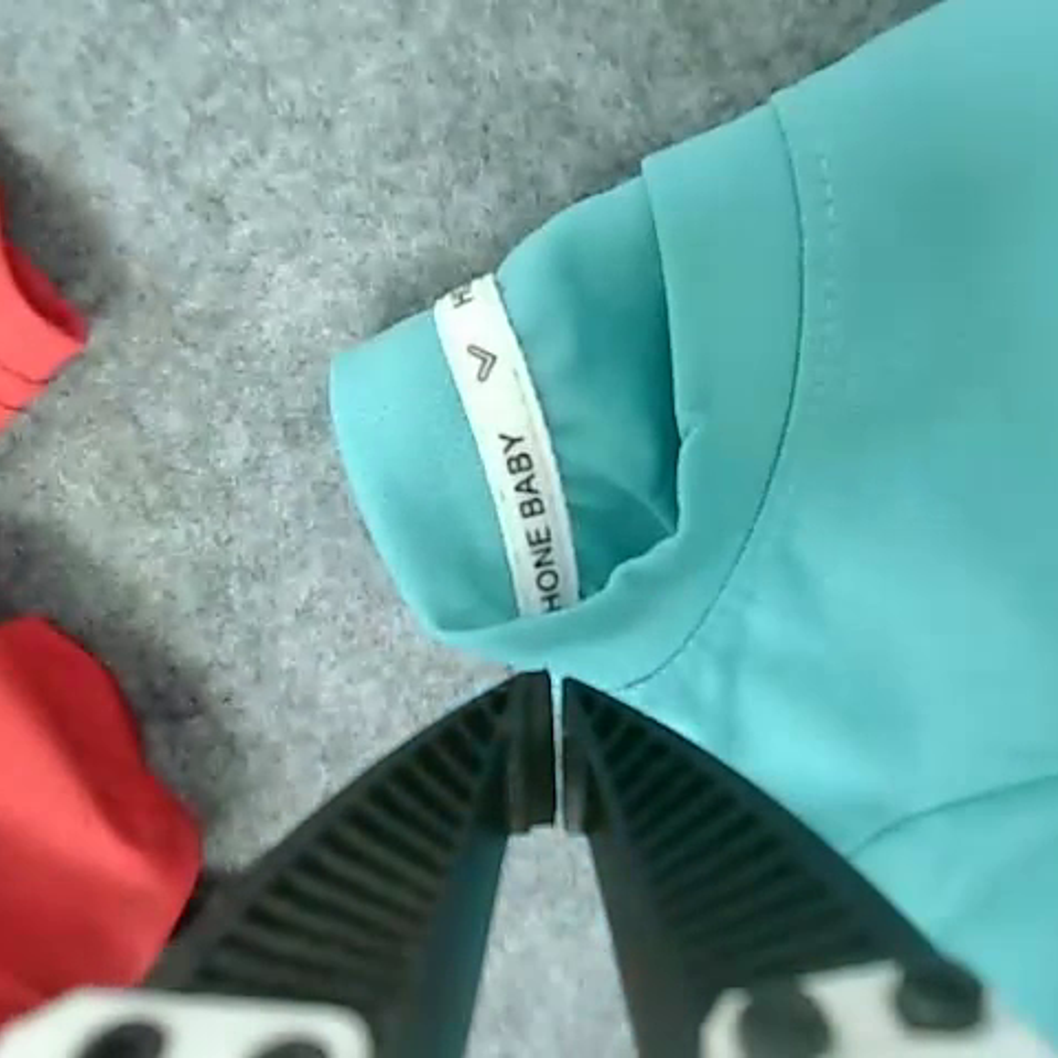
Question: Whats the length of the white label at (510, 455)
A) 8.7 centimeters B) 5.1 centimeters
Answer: B

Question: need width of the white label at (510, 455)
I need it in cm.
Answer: 1.1 centimeters

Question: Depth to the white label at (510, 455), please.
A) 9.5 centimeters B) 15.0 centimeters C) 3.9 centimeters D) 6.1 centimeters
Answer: B

